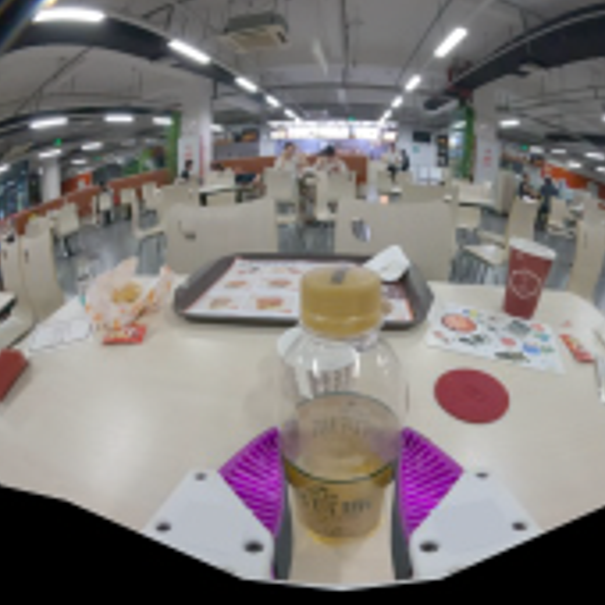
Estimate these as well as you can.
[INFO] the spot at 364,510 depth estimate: 12 centimeters
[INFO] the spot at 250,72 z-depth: 549 centimeters
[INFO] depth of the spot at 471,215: 250 centimeters
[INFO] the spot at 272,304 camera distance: 49 centimeters
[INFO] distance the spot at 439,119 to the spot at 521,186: 294 centimeters
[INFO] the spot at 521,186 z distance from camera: 506 centimeters
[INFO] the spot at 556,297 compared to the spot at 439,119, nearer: the spot at 556,297
